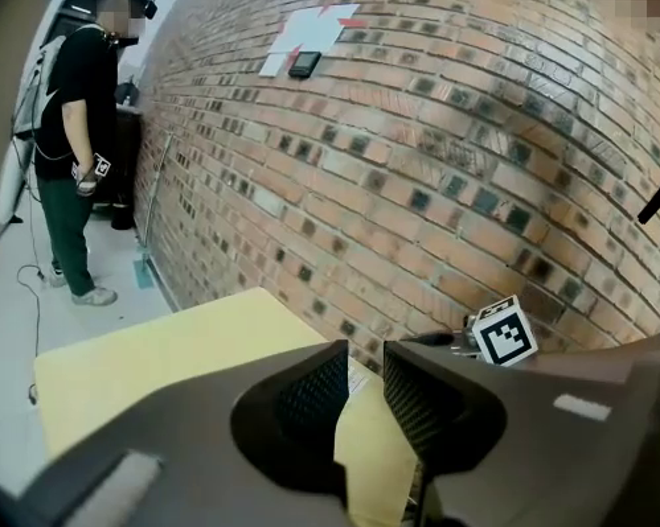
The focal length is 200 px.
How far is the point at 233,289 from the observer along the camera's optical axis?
755 mm

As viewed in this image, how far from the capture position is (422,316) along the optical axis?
1.347ft

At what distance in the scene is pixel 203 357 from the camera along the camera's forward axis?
0.367m

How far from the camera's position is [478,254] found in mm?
329

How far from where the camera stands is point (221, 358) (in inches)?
15.15

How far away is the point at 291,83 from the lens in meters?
0.473

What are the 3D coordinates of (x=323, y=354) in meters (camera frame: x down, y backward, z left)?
(0.042, -0.089, 0.004)

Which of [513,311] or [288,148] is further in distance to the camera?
[288,148]

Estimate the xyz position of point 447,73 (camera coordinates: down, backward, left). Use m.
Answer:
(-0.416, -0.275, -0.240)

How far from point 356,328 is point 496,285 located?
0.346 m

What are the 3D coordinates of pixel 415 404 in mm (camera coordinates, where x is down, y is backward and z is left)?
(63, -72, -35)

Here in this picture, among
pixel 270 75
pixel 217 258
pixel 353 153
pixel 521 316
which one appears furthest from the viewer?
pixel 217 258

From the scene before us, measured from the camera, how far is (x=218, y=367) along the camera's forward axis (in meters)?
0.364

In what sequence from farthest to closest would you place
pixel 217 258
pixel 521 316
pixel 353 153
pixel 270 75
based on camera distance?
pixel 217 258 > pixel 270 75 > pixel 353 153 > pixel 521 316

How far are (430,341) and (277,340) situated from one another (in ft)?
1.213

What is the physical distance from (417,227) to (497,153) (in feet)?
0.747

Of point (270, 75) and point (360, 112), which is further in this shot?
point (270, 75)

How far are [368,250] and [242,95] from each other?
740mm

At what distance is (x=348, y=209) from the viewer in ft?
1.498

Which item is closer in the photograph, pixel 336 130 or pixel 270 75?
pixel 336 130

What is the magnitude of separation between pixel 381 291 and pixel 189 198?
38.01 inches

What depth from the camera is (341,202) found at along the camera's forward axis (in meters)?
0.462

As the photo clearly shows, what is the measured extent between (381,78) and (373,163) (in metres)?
0.221
